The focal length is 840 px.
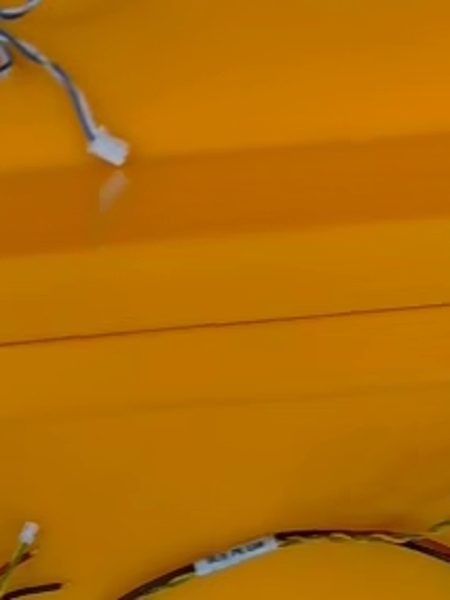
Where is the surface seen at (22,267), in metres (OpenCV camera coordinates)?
(-0.033, -0.005, 0.138)

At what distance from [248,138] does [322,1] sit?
0.032 meters

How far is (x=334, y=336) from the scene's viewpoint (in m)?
0.144

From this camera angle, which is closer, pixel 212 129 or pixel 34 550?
pixel 212 129

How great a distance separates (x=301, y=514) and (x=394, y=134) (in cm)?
10.0

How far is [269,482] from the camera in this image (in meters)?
0.221

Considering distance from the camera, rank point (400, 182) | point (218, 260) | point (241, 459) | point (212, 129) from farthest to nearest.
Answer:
point (241, 459)
point (212, 129)
point (400, 182)
point (218, 260)

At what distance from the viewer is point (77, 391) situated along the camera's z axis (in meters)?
0.144

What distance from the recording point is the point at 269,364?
145 mm

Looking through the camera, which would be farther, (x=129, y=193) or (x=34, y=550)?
(x=34, y=550)

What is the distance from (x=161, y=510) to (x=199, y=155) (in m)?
0.094

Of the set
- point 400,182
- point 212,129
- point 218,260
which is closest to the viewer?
point 218,260

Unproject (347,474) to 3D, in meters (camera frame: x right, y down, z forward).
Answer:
(0.033, 0.047, 0.222)

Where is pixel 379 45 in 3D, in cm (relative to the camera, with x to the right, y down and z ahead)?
(3.3, -5.5, 19.4)

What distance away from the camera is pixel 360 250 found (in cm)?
14.1

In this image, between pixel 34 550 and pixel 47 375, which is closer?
pixel 47 375

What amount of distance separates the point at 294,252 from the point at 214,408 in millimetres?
83

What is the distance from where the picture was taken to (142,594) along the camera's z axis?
228 millimetres

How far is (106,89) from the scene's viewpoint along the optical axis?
191 millimetres

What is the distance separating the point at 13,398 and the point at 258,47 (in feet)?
0.317

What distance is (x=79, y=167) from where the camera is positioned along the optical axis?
0.195 meters

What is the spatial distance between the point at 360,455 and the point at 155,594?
7.0 cm

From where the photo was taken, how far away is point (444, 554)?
23.1 centimetres
